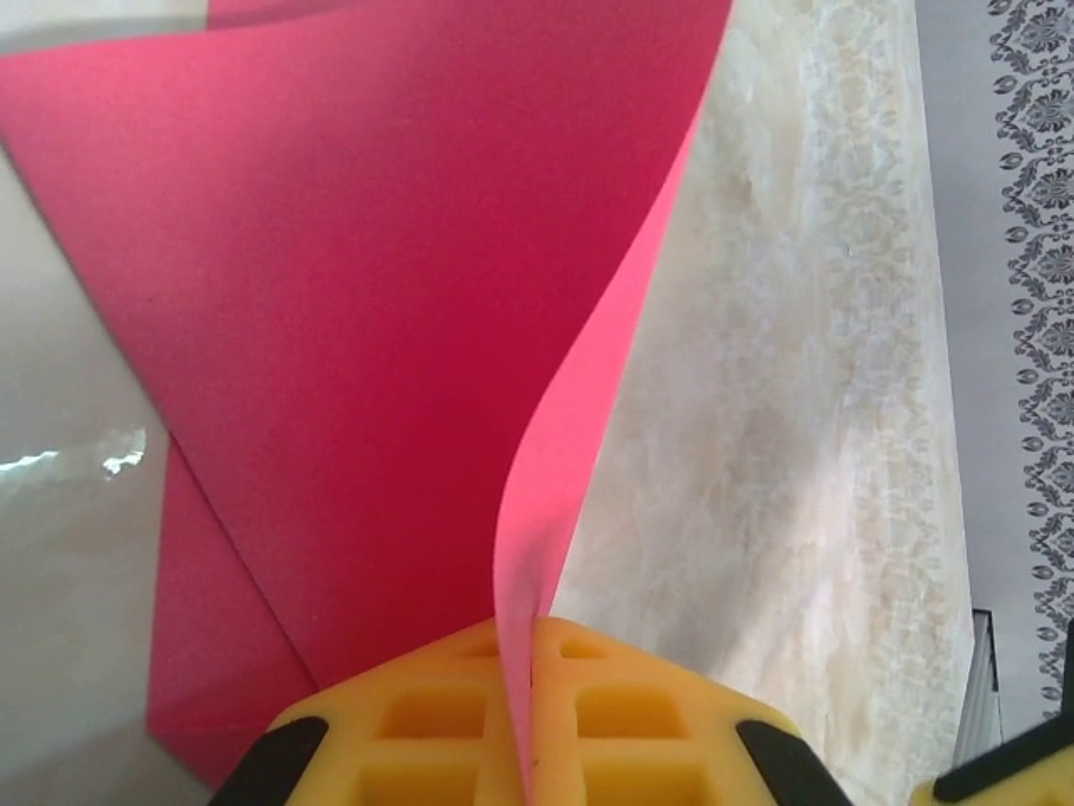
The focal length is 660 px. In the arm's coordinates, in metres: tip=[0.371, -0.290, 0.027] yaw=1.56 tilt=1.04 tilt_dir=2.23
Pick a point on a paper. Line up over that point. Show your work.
Paper: at (359, 230)
Going straight down, the gripper lands at: (471, 637)
Error right in the image ≈ -0.026 m
Error up in the image ≈ 0.056 m
Image right, in the arm's axes = (cos(yaw), sin(yaw)) = (cos(1.56), sin(1.56)) = (0.011, 1.000)
Image up, in the arm's axes = (-sin(yaw), cos(yaw)) = (-1.000, 0.011)
Move = error right × image right + error up × image up = -0.026 × (0.011, 1.000) + 0.056 × (-1.000, 0.011) = (-0.056, -0.025) m
New position = tip + move = (0.371, -0.290) + (-0.056, -0.025) = (0.315, -0.315) m
Length of the move = √((-0.056)² + (-0.025)²) = 0.061 m
Lined up before the move (within 0.02 m)? 0.061 ≥ 0.02, so no
